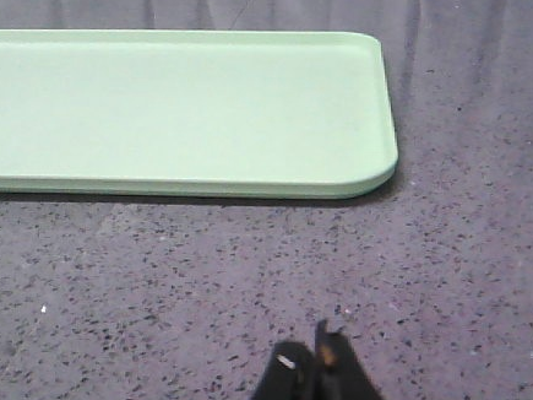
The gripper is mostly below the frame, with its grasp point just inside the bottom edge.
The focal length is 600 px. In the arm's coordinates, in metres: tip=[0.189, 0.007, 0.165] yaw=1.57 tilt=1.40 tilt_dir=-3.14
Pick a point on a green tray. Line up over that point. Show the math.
Green tray: pixel (262, 114)
Where the gripper would land: below the picture
Offset right in the picture ~ -0.031 m
Offset up in the picture ~ 0.284 m
Picture right, in the arm's axes = (cos(yaw), sin(yaw)) = (cos(1.57), sin(1.57)) = (0.001, 1.000)
Picture up, in the arm's axes = (-sin(yaw), cos(yaw)) = (-1.000, 0.001)
Move = offset right * picture right + offset up * picture up = -0.031 * (0.001, 1.000) + 0.284 * (-1.000, 0.001) = (-0.284, -0.031) m
New position = tip + move = (0.189, 0.007) + (-0.284, -0.031) = (-0.095, -0.024) m
Length of the move = sqrt((-0.284)**2 + (-0.031)**2) = 0.286 m
Lined up already (within 0.02 m)? 0.286 >= 0.02, so no
